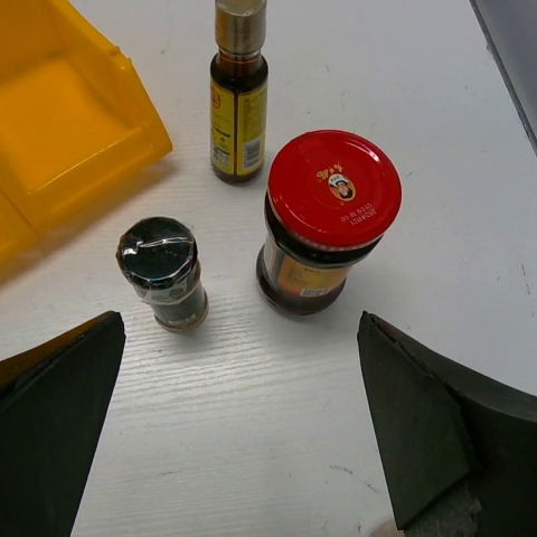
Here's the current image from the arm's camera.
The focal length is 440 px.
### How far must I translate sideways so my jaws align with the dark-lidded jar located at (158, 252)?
Left 1.8 inches.

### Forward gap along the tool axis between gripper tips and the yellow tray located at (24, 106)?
Roughly 10.5 inches.

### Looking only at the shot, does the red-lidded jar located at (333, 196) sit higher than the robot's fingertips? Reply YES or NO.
YES.

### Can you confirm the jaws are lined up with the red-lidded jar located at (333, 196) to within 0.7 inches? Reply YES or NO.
NO.

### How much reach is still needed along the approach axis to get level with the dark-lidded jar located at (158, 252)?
Roughly 2.8 inches.

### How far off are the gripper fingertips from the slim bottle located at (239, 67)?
Roughly 7.1 inches.

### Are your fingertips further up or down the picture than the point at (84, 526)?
Up.

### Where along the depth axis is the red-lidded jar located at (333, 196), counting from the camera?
Roughly 8.3 inches.

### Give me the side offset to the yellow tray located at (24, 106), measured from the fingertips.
Left 7.8 inches.

